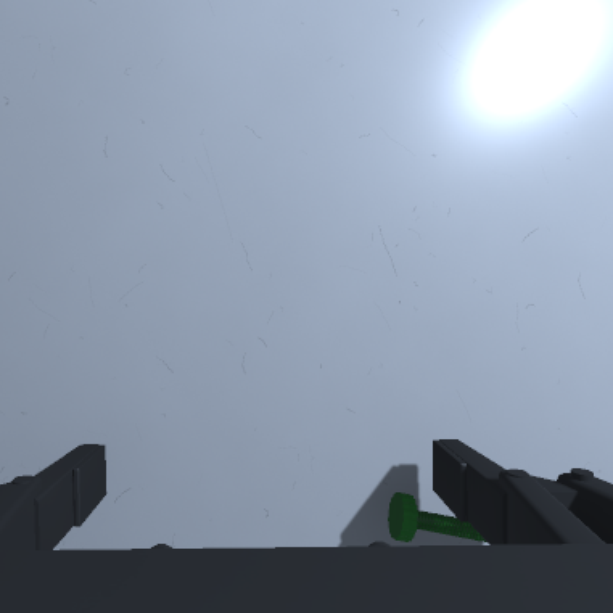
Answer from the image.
- Must the jaws be moved left so they line up with the bolt near [411, 520]? Format: JSON
- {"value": false}
- How much farther forward along the gripper's pointing direction is the spot at pixel [18, 213] than the fingertips (centimeters)? Format: JSON
- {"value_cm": 1.0}
- How far across, left or right, is the spot at pixel [209, 124] from the jaws (centimeters)? Format: JSON Use signs: + is left.
- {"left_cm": 2.0}
